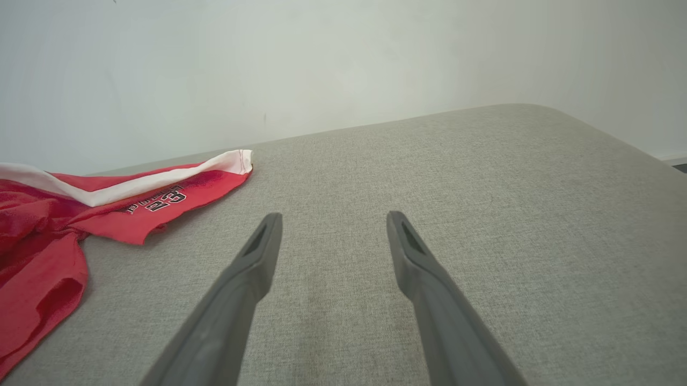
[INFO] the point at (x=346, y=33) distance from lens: 46.8 cm.
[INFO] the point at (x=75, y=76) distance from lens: 48.4 cm.
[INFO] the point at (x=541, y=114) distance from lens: 37.0 cm.
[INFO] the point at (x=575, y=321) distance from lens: 14.1 cm.
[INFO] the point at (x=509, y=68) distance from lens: 50.5 cm.
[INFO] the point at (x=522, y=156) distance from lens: 27.0 cm.
